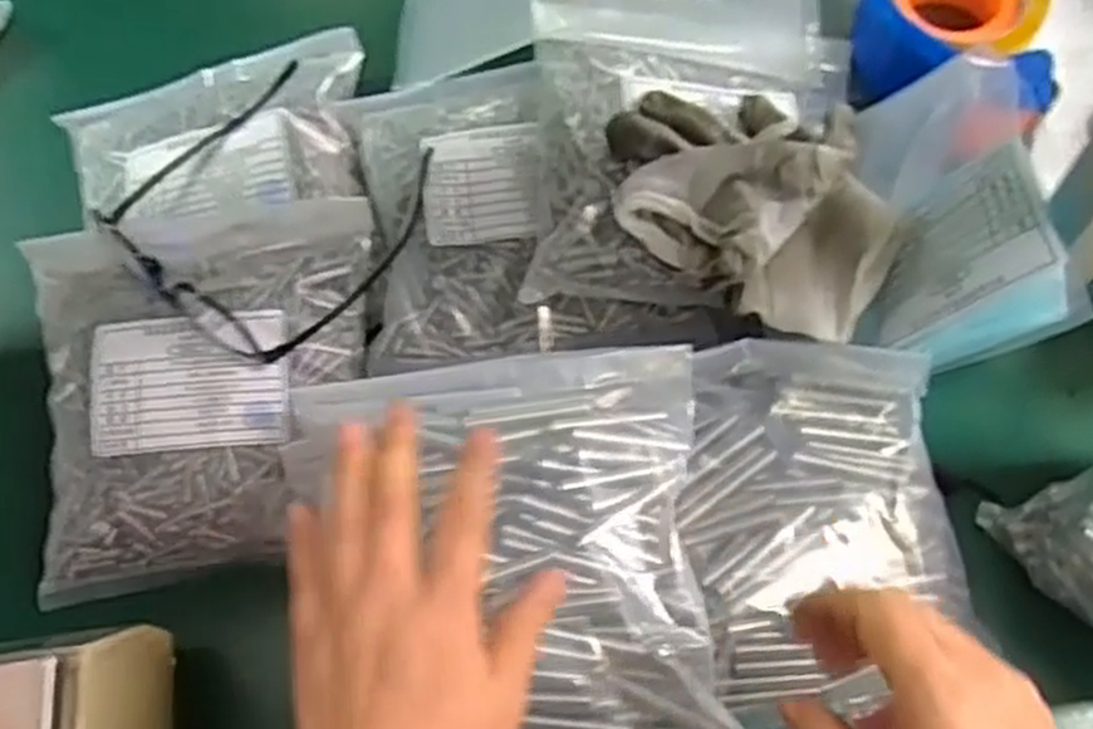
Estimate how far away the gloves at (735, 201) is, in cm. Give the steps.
Opposite edges: (613, 218), (897, 218)
Physical size ~ 14.5 cm
Apparent size = 897 - 613 = 284 px
Focal length ~ 940 px
Distance = focal length * physical size / apparent size = 940 * 14.5 / 284 = 48.0 cm
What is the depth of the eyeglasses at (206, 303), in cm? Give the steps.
Opposite edges: (197, 332), (428, 152)
Physical size ~ 16.3 cm
Apparent size = sqrt((428 - 197)**2 + (332 - 152)**2) = 293 px
Distance = focal length * physical size / apparent size = 940 * 16.3 / 293 = 52.3 cm
